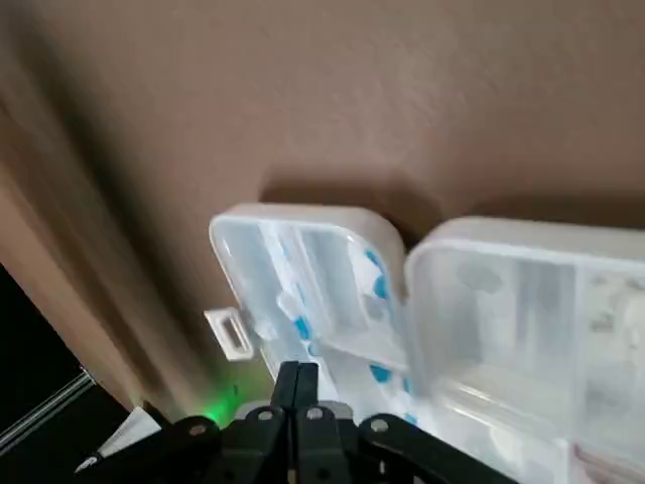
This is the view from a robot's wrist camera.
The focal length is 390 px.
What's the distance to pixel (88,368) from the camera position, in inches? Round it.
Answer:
41 in
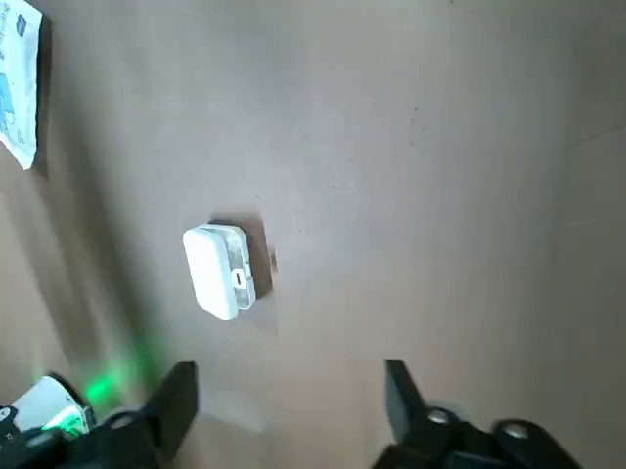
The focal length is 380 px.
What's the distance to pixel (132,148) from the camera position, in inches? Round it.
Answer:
20 in
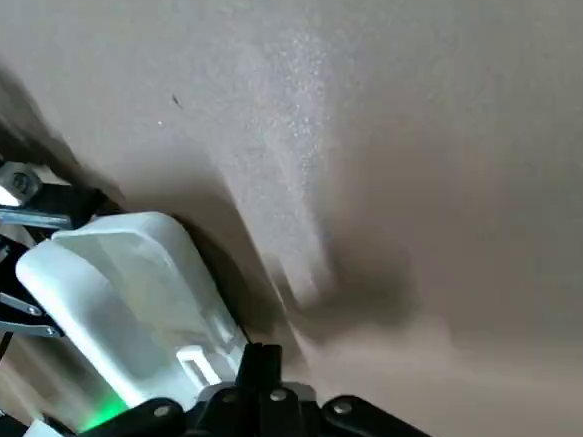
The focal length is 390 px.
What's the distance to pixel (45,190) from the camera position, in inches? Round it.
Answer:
7 in
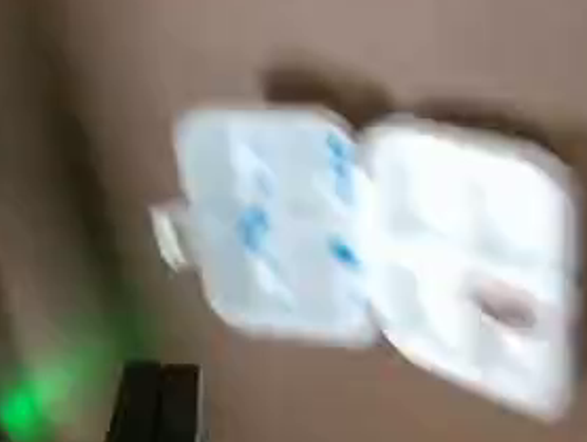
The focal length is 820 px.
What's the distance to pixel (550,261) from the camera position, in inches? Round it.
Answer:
12 in
